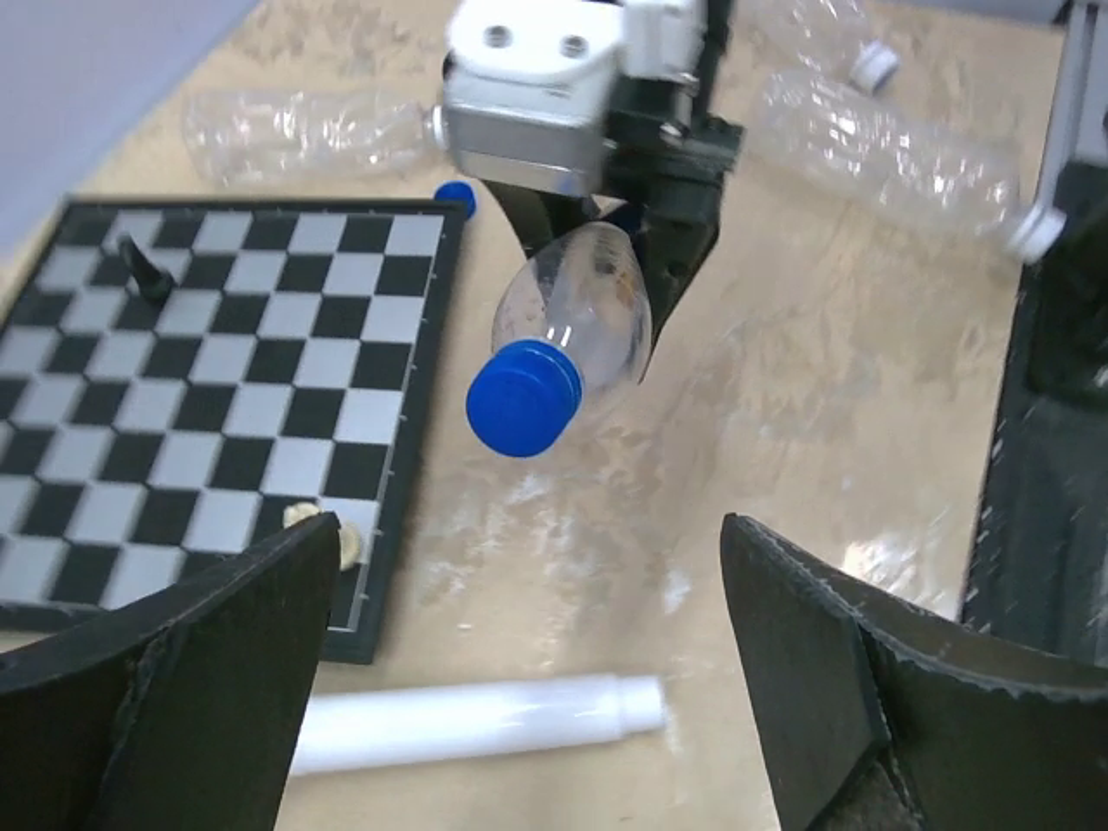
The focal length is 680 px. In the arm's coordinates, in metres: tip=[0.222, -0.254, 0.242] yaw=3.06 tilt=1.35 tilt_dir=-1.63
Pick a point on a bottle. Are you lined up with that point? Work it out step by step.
Bottle: at (572, 328)
Going straight down, the gripper lands at: (581, 675)
Offset right in the image: about 0.009 m
Offset up in the image: about 0.080 m
Image right, in the arm's axes = (cos(yaw), sin(yaw)) = (cos(3.06), sin(3.06)) = (-0.997, 0.082)
Image up, in the arm's axes = (-sin(yaw), cos(yaw)) = (-0.082, -0.997)
Move = offset right * image right + offset up * image up = 0.009 * (-0.997, 0.082) + 0.080 * (-0.082, -0.997) = (-0.016, -0.079) m
Goal = tip + move = (0.222, -0.254) + (-0.016, -0.079) = (0.206, -0.333) m
Length of the move = sqrt((-0.016)^2 + (-0.079)^2) = 0.081 m
Lined up (within 0.02 m)? 0.081 >= 0.02, so no
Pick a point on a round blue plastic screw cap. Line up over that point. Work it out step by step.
Round blue plastic screw cap: at (452, 191)
Going straight down, the gripper lands at: (581, 675)
Offset right in the image: about -0.090 m
Offset up in the image: about 0.337 m
Image right, in the arm's axes = (cos(yaw), sin(yaw)) = (cos(3.06), sin(3.06)) = (-0.997, 0.082)
Image up, in the arm's axes = (-sin(yaw), cos(yaw)) = (-0.082, -0.997)
Move = offset right * image right + offset up * image up = -0.090 * (-0.997, 0.082) + 0.337 * (-0.082, -0.997) = (0.062, -0.343) m
Goal = tip + move = (0.222, -0.254) + (0.062, -0.343) = (0.284, -0.597) m
Length of the move = sqrt(0.062^2 + (-0.343)^2) = 0.349 m
Lined up already (within 0.02 m)? 0.349 >= 0.02, so no
